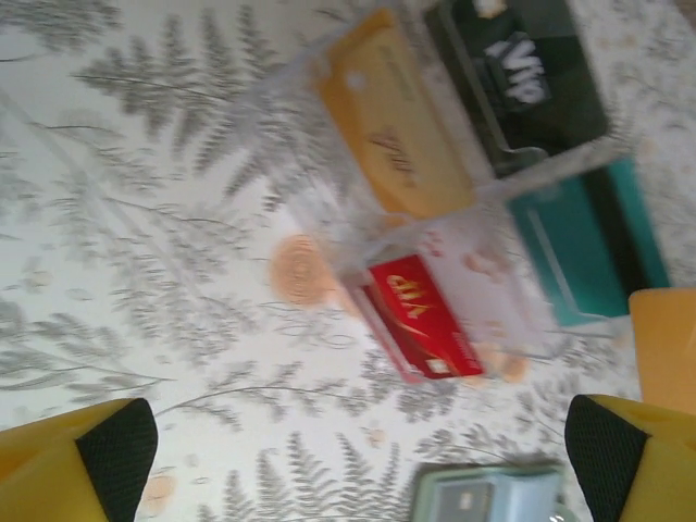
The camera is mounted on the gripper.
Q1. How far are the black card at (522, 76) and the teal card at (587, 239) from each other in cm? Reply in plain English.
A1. Going straight from the black card at (522, 76) to the teal card at (587, 239) covers 8.6 centimetres.

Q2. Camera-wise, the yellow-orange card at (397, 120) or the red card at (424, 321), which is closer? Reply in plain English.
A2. Depth-wise, of the yellow-orange card at (397, 120) and the red card at (424, 321), the nearer is the yellow-orange card.

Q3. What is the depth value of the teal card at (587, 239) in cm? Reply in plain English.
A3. The teal card at (587, 239) appears at a camera distance of 21.1 centimetres.

